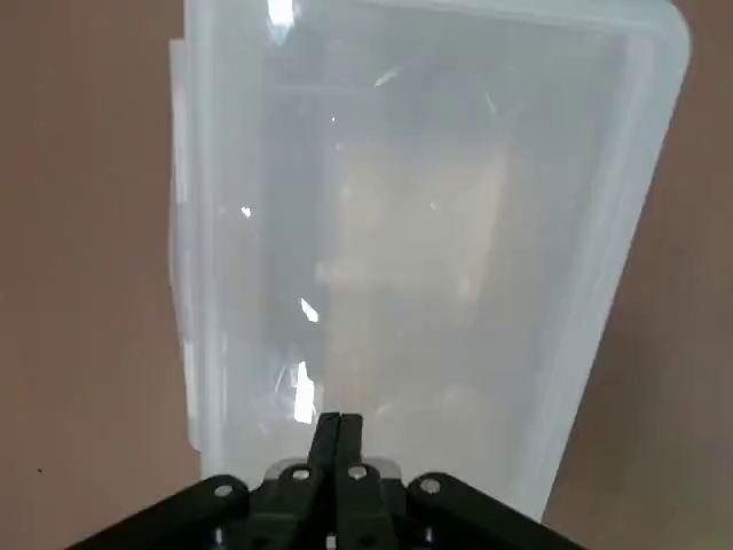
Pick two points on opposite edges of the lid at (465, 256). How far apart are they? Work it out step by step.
Real size ≈ 28.0 cm
Endpoints: (176, 251), (623, 259)
Apparent size = √((623 − 176)² + (259 − 251)²) = 447 px
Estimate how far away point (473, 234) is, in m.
0.260
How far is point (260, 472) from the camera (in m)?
0.304
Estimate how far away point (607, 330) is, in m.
0.297
